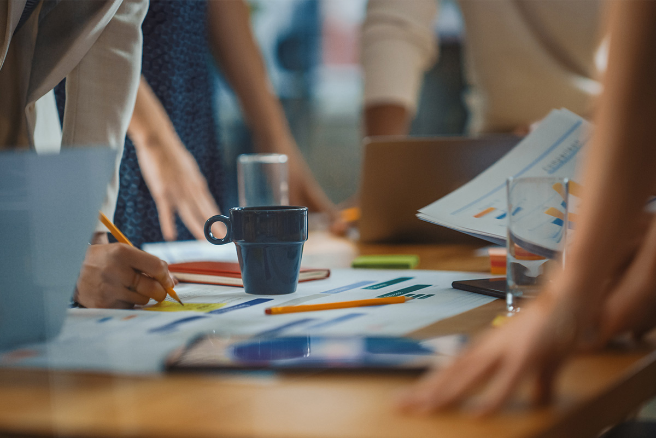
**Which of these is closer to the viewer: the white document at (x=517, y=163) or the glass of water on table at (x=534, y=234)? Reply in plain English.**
That's the glass of water on table.

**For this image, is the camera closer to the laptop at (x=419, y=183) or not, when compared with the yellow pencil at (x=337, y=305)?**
no

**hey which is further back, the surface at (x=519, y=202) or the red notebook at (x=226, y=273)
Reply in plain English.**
The red notebook at (x=226, y=273) is the more distant one.

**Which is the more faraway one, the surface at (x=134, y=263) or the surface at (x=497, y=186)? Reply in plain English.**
Probably the surface at (x=497, y=186).

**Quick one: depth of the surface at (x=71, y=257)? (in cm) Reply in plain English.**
It's about 82.5 cm away.

